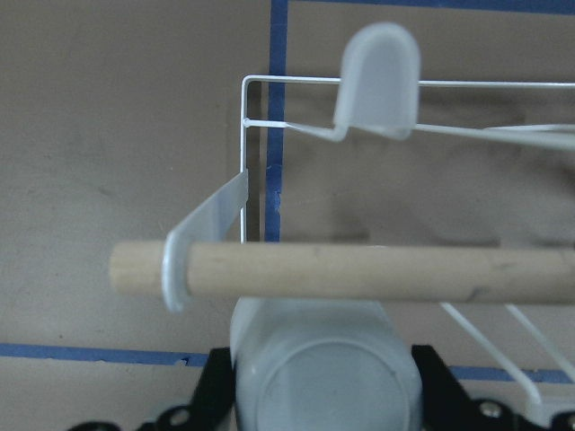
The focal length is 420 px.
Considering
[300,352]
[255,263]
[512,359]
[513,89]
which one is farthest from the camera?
[512,359]

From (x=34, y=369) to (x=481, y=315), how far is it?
31.2cm

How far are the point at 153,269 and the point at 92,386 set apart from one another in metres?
0.252

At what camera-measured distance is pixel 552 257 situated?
0.318 feet

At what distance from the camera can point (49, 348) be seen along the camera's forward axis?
29.0cm

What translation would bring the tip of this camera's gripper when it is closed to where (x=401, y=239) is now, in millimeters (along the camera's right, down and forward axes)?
(61, -42, 112)

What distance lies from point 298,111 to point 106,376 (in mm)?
226

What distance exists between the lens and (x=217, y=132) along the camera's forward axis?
26.2 centimetres

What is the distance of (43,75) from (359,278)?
25.5 cm

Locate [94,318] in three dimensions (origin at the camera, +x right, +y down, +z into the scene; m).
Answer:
(-0.133, 0.070, 0.286)

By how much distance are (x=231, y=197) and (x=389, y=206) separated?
0.102 m

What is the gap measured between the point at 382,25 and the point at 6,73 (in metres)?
0.233

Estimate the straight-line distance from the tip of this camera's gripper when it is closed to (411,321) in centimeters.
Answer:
14.2

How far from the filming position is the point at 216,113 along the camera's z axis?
26.0 cm

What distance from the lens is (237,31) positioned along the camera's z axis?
25.2 centimetres

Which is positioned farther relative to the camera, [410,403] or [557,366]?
[557,366]

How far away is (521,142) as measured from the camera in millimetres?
261

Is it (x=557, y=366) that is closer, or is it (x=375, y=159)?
(x=375, y=159)

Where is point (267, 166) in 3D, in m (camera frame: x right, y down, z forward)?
(-0.014, -0.031, 0.264)

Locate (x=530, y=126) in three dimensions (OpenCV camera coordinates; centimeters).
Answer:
(14.9, -5.5, 25.7)

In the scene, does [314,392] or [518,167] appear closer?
[314,392]

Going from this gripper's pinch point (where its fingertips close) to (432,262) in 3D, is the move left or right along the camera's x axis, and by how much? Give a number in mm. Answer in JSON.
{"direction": "right", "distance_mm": 21}

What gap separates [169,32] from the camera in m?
0.252

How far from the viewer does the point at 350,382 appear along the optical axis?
125 mm

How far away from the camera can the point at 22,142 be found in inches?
10.44

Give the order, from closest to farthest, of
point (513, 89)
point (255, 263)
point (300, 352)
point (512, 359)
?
point (255, 263), point (300, 352), point (513, 89), point (512, 359)

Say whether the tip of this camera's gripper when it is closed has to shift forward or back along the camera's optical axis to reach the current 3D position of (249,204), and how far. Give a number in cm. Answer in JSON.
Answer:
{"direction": "forward", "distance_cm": 10.8}
